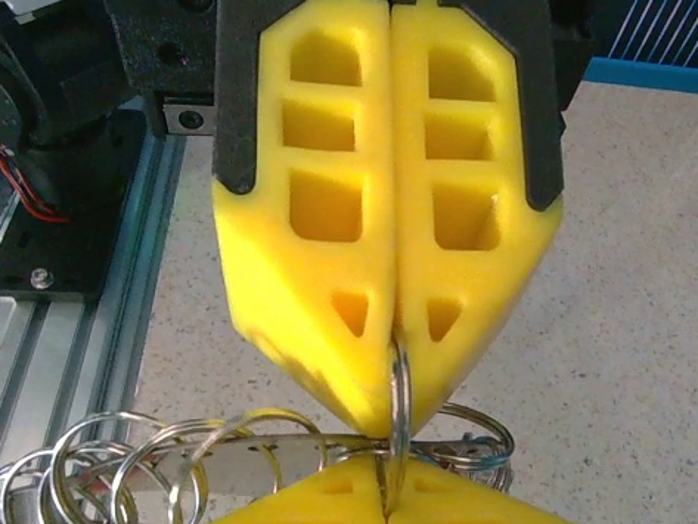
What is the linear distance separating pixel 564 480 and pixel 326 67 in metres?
0.333

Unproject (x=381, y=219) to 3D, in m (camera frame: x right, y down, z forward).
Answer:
(0.005, -0.006, 0.079)

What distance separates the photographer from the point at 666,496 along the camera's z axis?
34.7 cm

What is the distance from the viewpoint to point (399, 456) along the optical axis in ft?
0.243

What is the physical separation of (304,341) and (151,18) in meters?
0.075

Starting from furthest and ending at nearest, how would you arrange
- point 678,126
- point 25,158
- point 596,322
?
1. point 678,126
2. point 596,322
3. point 25,158

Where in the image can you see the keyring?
(397, 391)

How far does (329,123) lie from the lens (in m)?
0.085

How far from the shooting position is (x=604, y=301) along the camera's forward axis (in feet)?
1.465

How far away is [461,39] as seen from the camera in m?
0.090

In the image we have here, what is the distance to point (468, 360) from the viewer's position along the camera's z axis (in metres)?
0.081

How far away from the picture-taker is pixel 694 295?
1.519ft

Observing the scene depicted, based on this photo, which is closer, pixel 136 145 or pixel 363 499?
pixel 363 499

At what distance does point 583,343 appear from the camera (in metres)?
0.417

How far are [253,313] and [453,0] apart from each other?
59 millimetres

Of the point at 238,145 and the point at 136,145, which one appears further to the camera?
the point at 136,145

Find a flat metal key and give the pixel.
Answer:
[257,461]

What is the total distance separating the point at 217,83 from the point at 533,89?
0.048 meters

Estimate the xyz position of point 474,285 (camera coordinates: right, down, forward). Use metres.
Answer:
(0.017, 0.003, 0.078)
